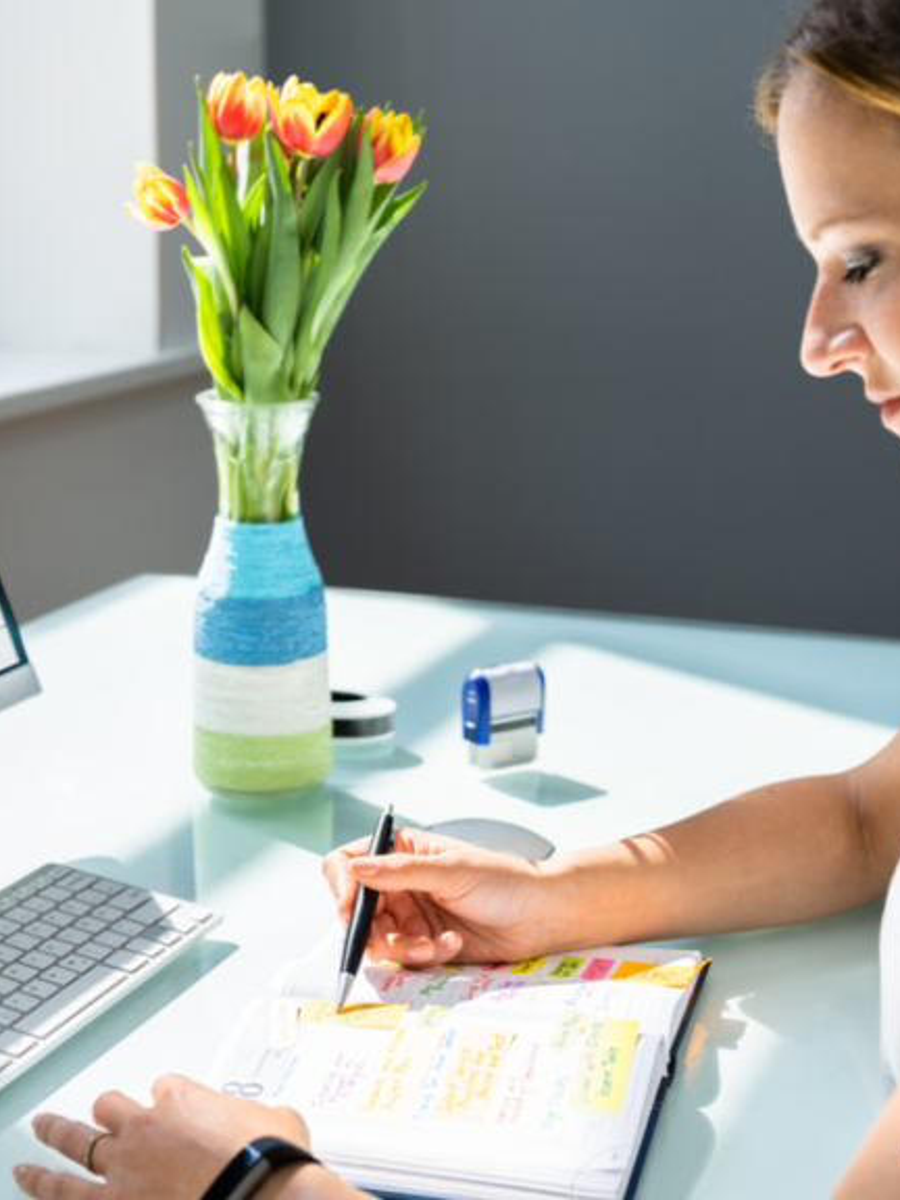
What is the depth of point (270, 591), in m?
1.208
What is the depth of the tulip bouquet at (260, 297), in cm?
115.5
